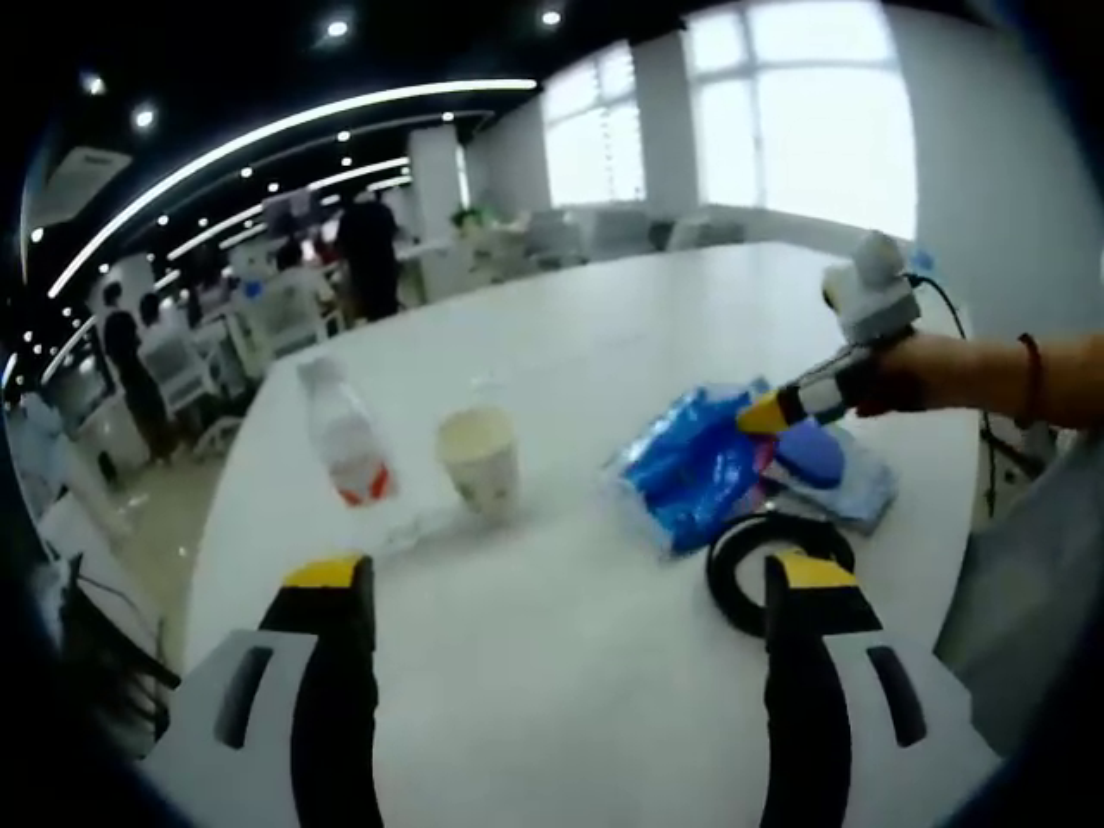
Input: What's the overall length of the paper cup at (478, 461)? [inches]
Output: 3.4 in
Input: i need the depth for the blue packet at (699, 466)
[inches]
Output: 10.8 in
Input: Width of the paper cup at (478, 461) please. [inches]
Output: 2.2 in
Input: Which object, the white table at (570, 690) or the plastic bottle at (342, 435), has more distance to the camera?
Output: The plastic bottle
